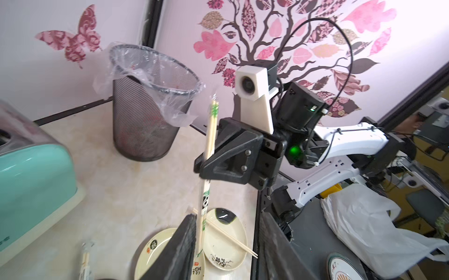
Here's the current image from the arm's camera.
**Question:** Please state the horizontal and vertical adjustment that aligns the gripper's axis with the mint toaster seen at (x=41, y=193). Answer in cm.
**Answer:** left: 30.1 centimetres / down: 10.8 centimetres

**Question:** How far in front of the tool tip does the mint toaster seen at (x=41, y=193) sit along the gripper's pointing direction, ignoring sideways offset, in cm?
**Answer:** about 12.5 centimetres

